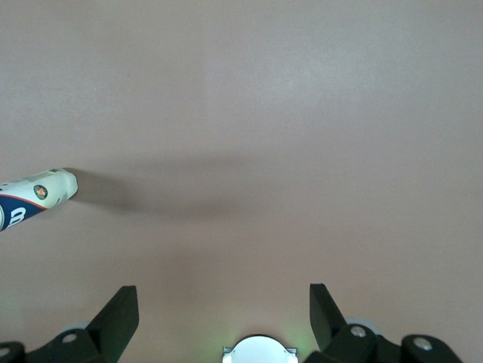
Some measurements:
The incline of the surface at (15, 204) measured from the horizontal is 87 deg.
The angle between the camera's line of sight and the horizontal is 76 deg.
